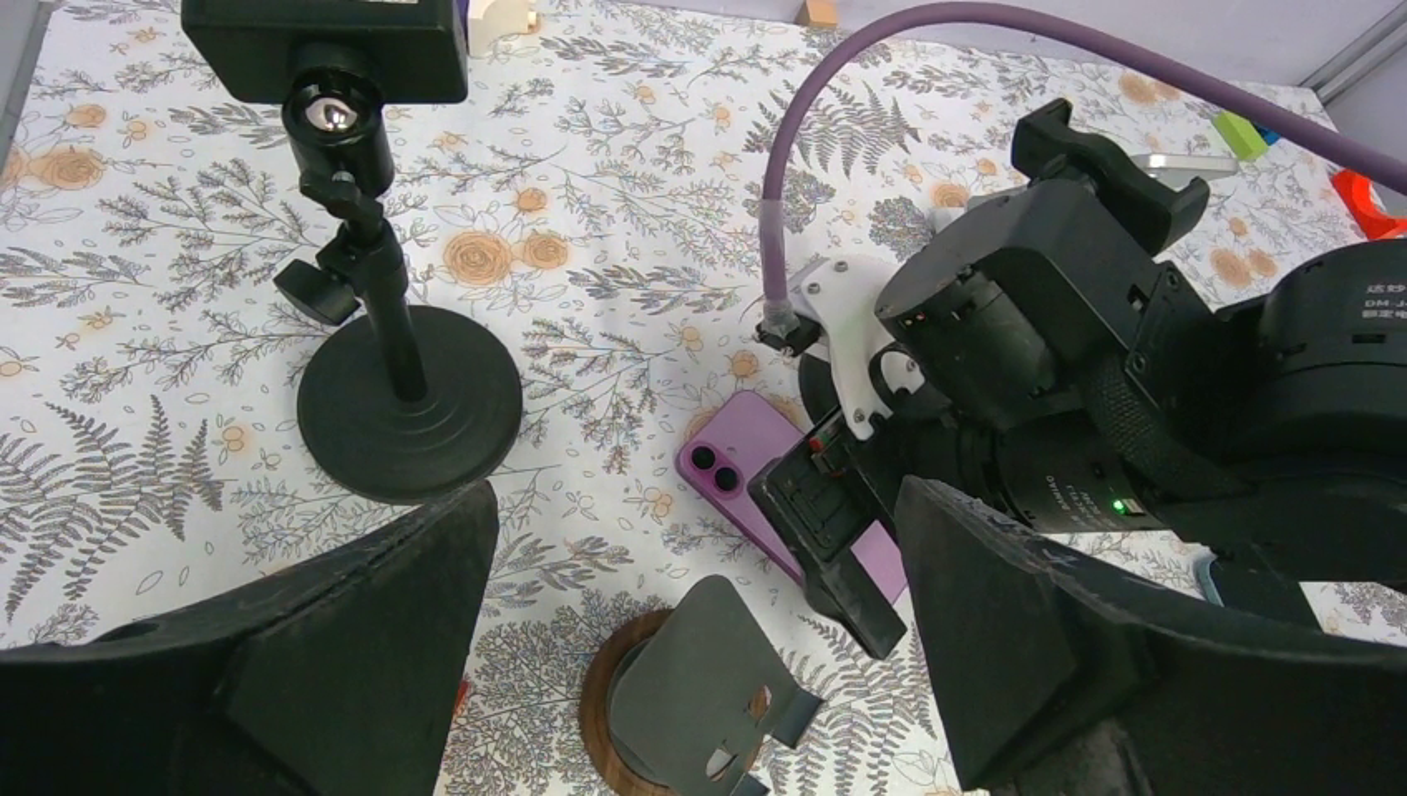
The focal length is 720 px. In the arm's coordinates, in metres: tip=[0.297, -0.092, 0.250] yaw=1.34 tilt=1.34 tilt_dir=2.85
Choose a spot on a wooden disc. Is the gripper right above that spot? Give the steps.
Wooden disc: at (603, 662)
Going straight down, the gripper lands at: (586, 647)
Gap right in the image ≈ 0.009 m
Gap up in the image ≈ -0.007 m
Image right, in the arm's axes = (cos(yaw), sin(yaw)) = (cos(1.34), sin(1.34)) = (0.229, 0.973)
Image up, in the arm's axes = (-sin(yaw), cos(yaw)) = (-0.973, 0.229)
Move = gap right * image right + gap up * image up = 0.009 * (0.229, 0.973) + (-0.007) * (-0.973, 0.229) = (0.009, 0.007) m
Goal = tip + move = (0.297, -0.092) + (0.009, 0.007) = (0.306, -0.085) m
Distance to move = sqrt(0.009^2 + 0.007^2) = 0.011 m
Lined up (within 0.02 m)? 0.011 < 0.02, so yes
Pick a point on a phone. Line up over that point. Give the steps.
Phone: at (749, 435)
Going straight down, the gripper lands at: (586, 647)
Gap right in the image ≈ 0.086 m
Gap up in the image ≈ 0.123 m
Image right, in the arm's axes = (cos(yaw), sin(yaw)) = (cos(1.34), sin(1.34)) = (0.229, 0.973)
Image up, in the arm's axes = (-sin(yaw), cos(yaw)) = (-0.973, 0.229)
Move = gap right * image right + gap up * image up = 0.086 * (0.229, 0.973) + 0.123 * (-0.973, 0.229) = (-0.100, 0.112) m
Goal = tip + move = (0.297, -0.092) + (-0.100, 0.112) = (0.197, 0.020) m
Distance to move = sqrt((-0.100)^2 + 0.112^2) = 0.150 m
Already lined up (within 0.02 m)? 0.150 >= 0.02, so no
